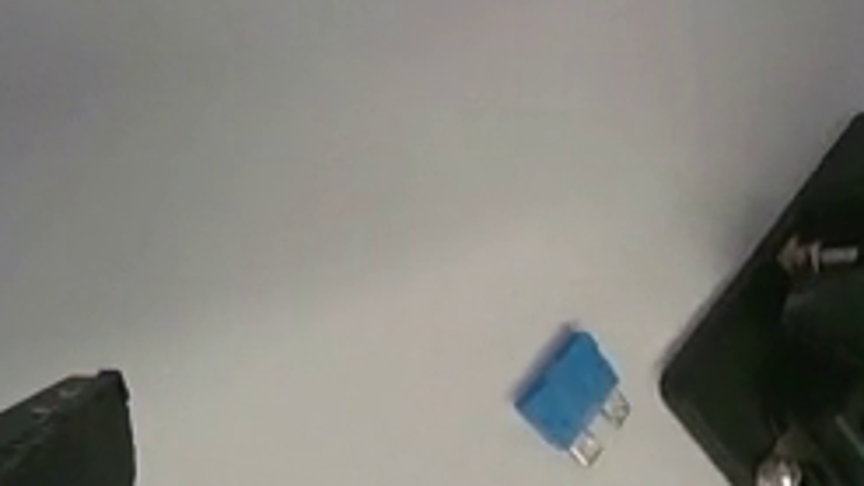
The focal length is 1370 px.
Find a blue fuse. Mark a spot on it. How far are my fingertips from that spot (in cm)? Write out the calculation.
Where the fingertips would meet: at (456, 391), depth ≈ 15.0 cm
Blue fuse: at (571, 403), depth ≈ 24.8 cm
Forward = object depth − fingertip depth = 24.8 − 15.0 = 9.8 cm
Right of the fingertips ≈ 1.7 cm
Down from the fingertips ≈ 1.4 cm
Total distance = √(forward² + right² + down²) = √(9.8² + 1.7² + 1.4²) = 10.0 cm
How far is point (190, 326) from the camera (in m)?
0.211
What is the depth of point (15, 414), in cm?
13.0
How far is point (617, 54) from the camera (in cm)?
26.1
